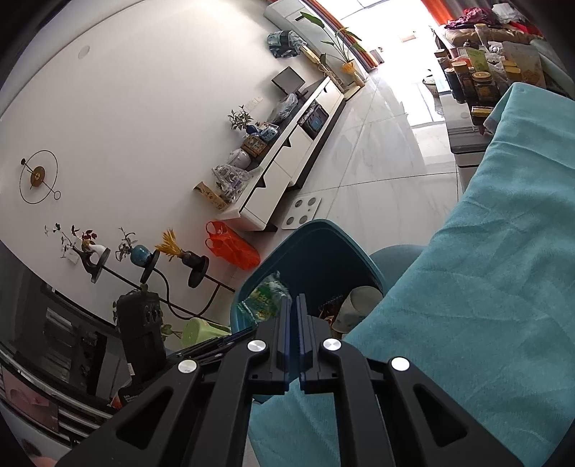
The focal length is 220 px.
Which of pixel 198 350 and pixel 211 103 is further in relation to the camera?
pixel 211 103

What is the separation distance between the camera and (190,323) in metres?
1.215

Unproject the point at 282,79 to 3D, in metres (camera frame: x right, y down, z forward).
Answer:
(-0.079, -1.912, 1.948)

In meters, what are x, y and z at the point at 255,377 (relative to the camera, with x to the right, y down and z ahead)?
(-0.012, 0.044, 0.066)

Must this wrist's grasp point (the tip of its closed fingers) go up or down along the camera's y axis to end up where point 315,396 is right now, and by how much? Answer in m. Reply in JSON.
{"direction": "down", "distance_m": 0.056}

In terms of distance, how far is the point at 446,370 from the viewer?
7.7cm

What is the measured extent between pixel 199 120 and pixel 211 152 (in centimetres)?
32.1

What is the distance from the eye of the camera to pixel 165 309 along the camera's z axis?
1.431 m

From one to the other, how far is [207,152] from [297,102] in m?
1.112

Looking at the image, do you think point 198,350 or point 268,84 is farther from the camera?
point 268,84

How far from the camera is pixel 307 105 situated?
1.808m

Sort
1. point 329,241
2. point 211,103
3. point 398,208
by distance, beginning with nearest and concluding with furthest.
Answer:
point 329,241, point 398,208, point 211,103

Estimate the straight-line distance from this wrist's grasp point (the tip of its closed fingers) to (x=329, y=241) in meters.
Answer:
0.189

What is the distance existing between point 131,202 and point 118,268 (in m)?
0.481

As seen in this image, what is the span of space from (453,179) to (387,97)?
145.9 cm

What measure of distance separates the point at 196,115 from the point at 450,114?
1786mm

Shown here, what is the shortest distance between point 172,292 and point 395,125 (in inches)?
83.77

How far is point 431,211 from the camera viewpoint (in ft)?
2.866

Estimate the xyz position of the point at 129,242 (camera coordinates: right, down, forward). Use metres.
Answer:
(-1.046, -0.043, 1.174)

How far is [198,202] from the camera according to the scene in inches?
62.13

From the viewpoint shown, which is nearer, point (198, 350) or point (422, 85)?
point (198, 350)

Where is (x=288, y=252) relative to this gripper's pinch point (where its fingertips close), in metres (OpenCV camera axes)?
(-0.003, -0.032, 0.180)

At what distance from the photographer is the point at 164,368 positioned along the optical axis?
151mm

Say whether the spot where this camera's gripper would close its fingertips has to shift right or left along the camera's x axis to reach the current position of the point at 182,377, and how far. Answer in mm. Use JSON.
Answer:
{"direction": "left", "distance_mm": 35}

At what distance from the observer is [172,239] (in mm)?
1277

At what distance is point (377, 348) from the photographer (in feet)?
0.364

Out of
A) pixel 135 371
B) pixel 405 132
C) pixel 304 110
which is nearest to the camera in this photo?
pixel 135 371
